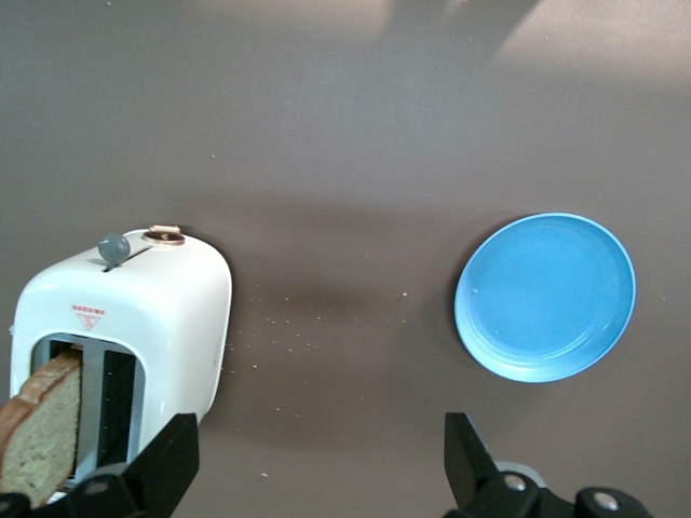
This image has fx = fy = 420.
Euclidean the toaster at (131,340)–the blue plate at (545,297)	42.4 centimeters.
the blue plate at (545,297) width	19.8 centimeters.
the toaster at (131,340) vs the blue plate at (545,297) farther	The blue plate.
